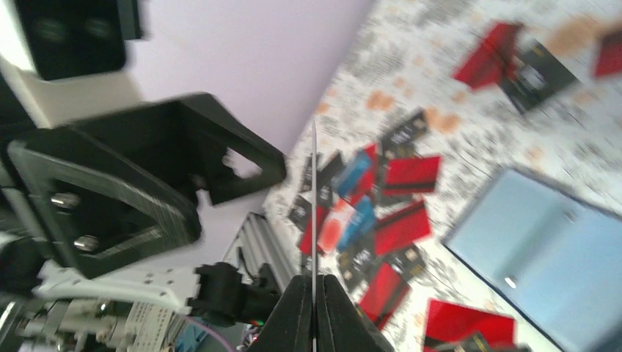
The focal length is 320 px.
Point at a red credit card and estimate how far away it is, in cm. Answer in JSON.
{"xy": [403, 227], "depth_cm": 39.8}
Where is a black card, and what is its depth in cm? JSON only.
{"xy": [545, 77], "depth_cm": 32.3}
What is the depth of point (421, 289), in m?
0.344
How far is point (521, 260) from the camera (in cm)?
26.5
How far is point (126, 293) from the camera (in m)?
0.438
